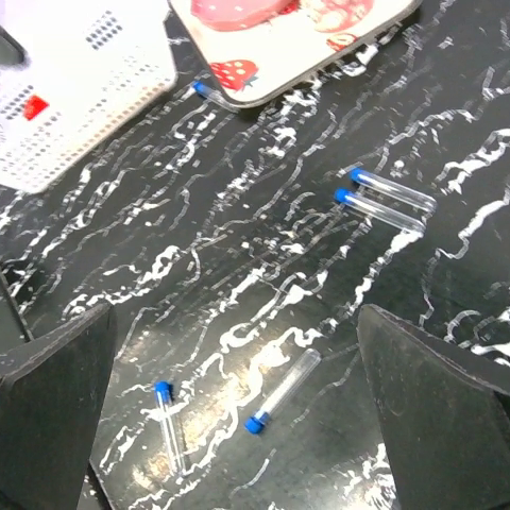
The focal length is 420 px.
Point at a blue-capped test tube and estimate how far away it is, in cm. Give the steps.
Location: (163, 388)
Edges: (161, 381), (179, 474)
Size in the image = √((179 - 161)² + (474 - 381)²) = 95 px
Real size ≈ 8.2 cm
Depth = focal length · real size / size in the image = 420 · 8.2 / 95 = 36.3 cm
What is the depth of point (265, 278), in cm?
41.2
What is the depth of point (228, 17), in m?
0.596
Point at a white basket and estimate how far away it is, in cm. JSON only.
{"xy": [101, 74], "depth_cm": 51.4}
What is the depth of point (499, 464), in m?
0.068
